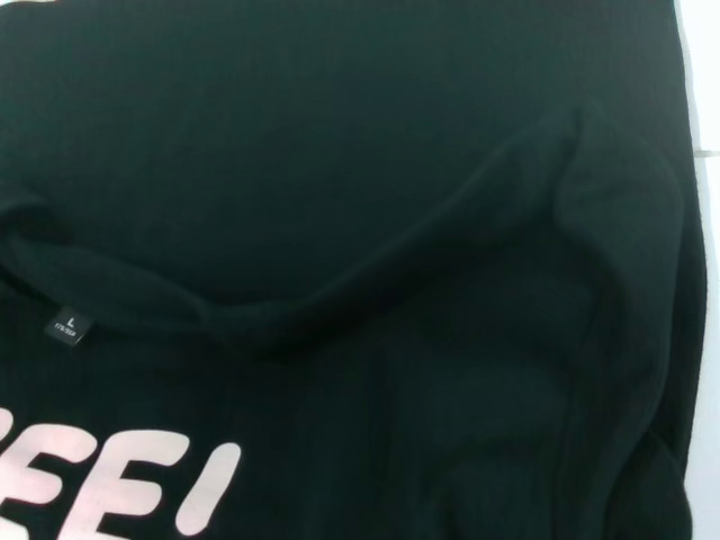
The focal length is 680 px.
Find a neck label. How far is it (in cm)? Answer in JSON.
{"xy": [68, 325], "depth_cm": 30.0}
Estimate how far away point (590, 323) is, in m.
0.23
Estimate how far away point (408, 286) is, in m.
0.26
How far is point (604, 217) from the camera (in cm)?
25.1
